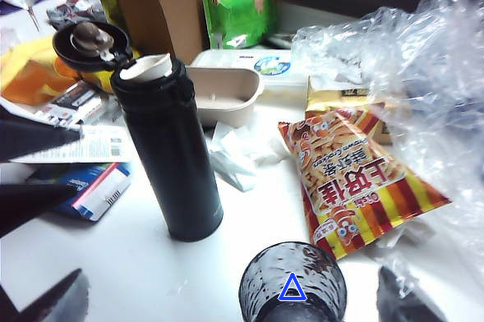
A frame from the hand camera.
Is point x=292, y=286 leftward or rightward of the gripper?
Right.
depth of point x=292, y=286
Around 325 millimetres.
